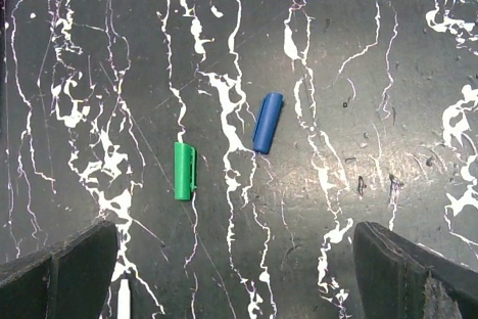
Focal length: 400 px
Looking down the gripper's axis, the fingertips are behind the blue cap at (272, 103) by 137 mm.
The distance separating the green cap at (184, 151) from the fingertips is 151 mm.
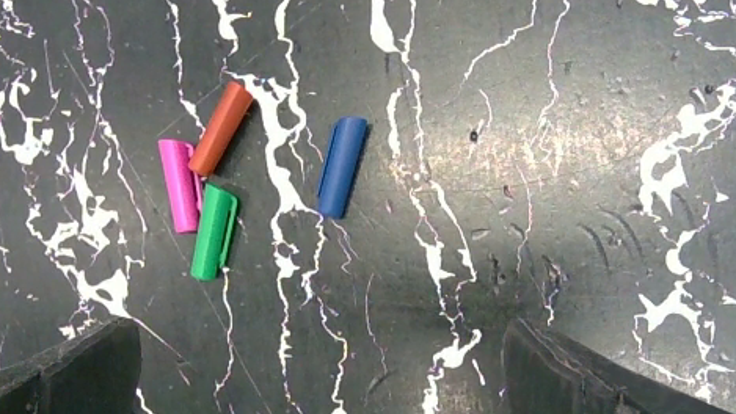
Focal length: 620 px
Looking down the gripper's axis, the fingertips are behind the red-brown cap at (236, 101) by 134 mm.
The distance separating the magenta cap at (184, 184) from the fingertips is 146 mm.
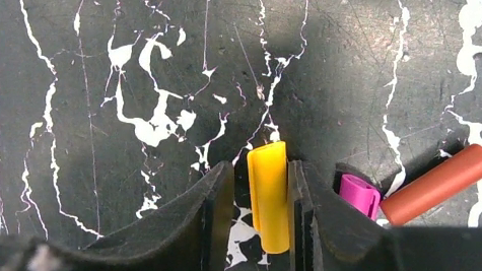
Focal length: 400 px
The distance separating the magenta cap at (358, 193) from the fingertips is 37 mm.
